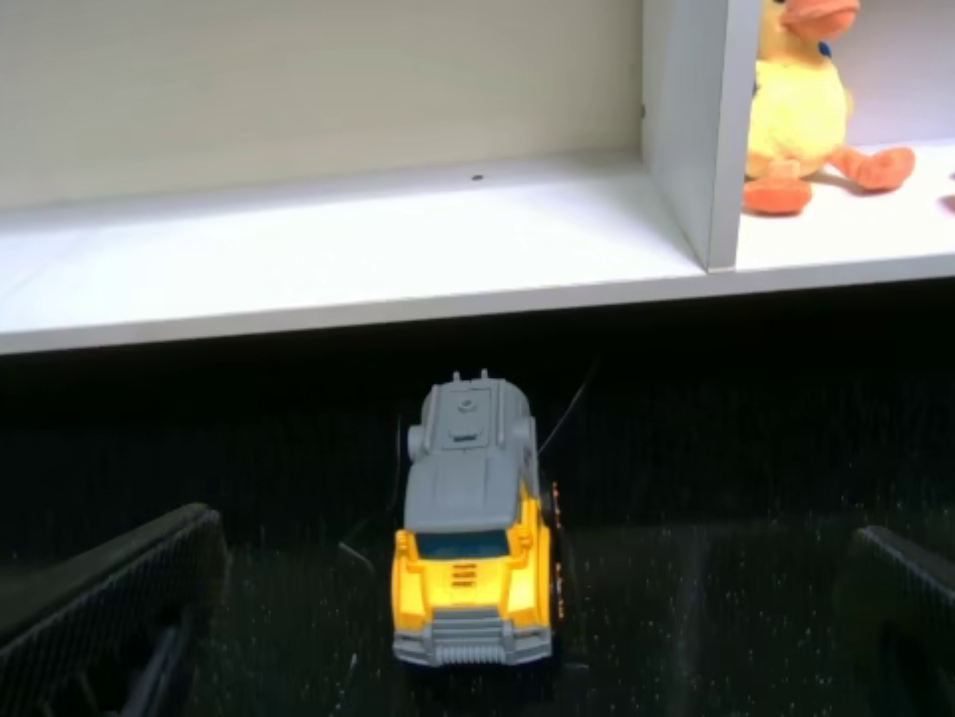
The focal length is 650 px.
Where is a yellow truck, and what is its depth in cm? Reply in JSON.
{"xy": [476, 590], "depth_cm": 21.7}
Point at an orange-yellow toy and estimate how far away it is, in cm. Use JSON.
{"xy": [802, 106], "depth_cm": 32.3}
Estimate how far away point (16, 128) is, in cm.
44.8
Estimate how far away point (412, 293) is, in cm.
29.7
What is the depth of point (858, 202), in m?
0.326
